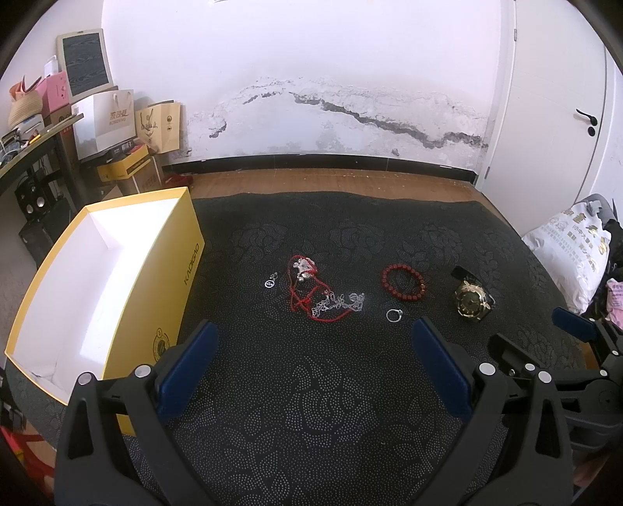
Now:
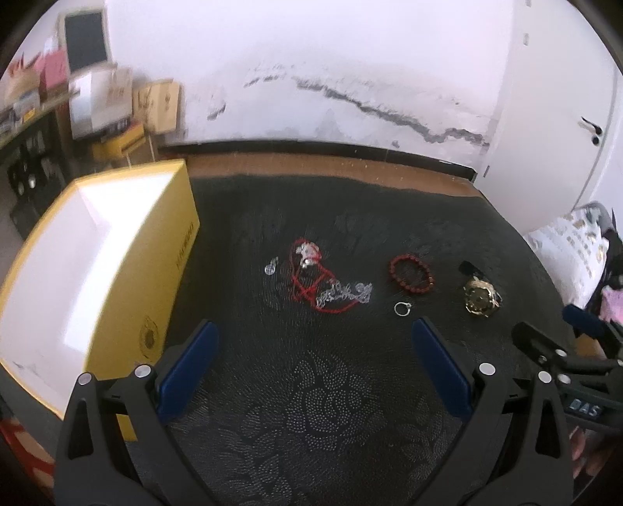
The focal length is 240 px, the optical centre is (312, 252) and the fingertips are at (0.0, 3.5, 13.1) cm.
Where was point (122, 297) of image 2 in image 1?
[135, 312]
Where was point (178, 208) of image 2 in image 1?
[184, 229]
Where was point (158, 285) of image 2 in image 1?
[168, 301]
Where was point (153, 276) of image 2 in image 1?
[163, 292]
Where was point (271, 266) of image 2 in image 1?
[270, 280]
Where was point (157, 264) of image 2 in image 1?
[167, 281]
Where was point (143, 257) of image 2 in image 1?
[154, 275]
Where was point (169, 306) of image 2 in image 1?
[179, 319]
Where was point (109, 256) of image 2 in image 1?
[123, 275]
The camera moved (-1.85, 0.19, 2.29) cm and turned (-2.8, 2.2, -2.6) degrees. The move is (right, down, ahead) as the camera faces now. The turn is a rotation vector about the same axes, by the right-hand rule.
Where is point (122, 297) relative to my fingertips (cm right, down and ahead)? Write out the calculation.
In image 1: (135, 312)
Lens distortion: too large to triangulate
Estimated depth: about 14.3 cm
Right of the camera: about -15.1 cm
Down from the camera: about 3.5 cm
Offset = (right, down, depth) - fingertips = (-15.1, 3.5, 14.3) - (0.0, 3.5, 13.1) = (-15.1, 0.0, 1.2) cm
Between the fingers? no
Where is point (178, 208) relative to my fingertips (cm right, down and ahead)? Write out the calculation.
In image 1: (184, 229)
Lens distortion: too large to triangulate
Estimated depth: about 25.6 cm
Right of the camera: about -16.2 cm
Down from the camera: about -5.4 cm
Offset = (right, down, depth) - fingertips = (-16.2, -5.4, 25.6) - (0.0, 3.5, 13.1) = (-16.2, -8.9, 12.5) cm
Between the fingers? no
